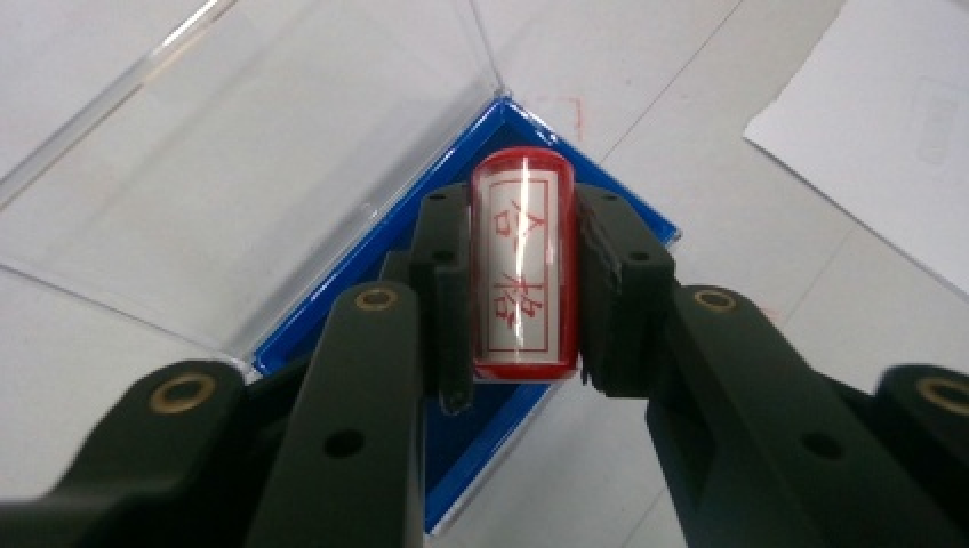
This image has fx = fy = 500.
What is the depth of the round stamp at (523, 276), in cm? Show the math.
Actual size: about 4.9 cm
Edge pixels: (523, 147), (523, 382)
Size in the image = 382 - 147 = 235 px
Depth = focal length * actual size / size in the image = 500 * 4.9 / 235 = 10.4 cm
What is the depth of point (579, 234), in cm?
10.4
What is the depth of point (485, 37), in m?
0.209
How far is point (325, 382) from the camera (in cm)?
6.2
